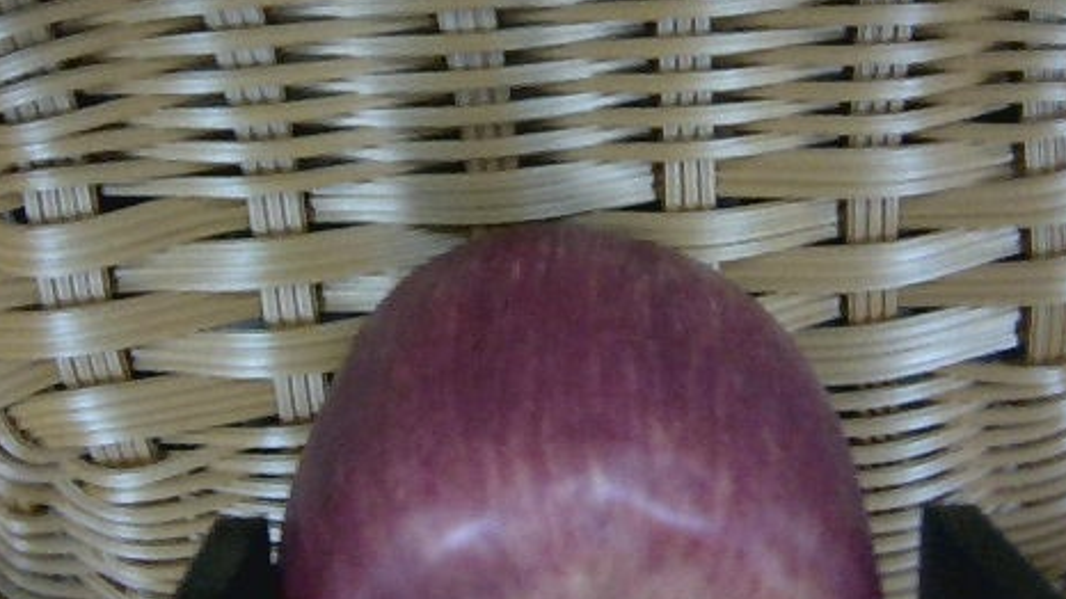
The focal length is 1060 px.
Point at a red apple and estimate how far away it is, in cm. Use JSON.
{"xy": [575, 488], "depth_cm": 11.2}
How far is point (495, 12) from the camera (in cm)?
15.5
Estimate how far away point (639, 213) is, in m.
0.17
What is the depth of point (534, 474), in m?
0.11
